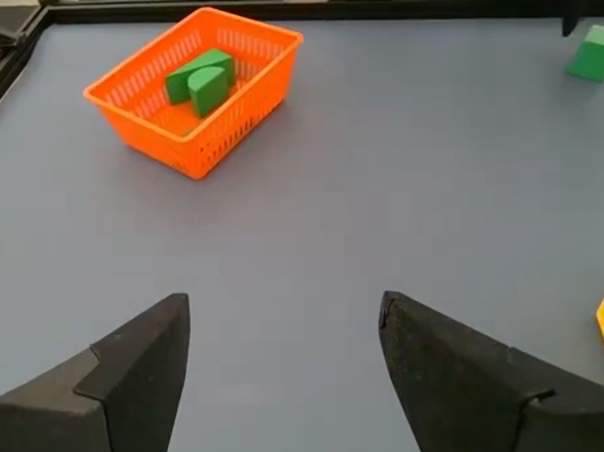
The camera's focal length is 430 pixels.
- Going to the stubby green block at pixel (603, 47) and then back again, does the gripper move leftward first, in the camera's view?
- No.
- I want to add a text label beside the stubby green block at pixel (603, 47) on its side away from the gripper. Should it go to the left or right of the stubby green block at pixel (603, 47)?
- Right.
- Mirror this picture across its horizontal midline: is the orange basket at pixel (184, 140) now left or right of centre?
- Left.
